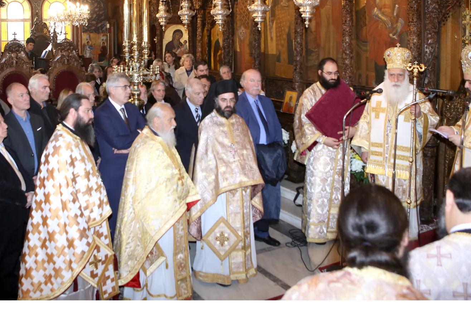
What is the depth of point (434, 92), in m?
5.133
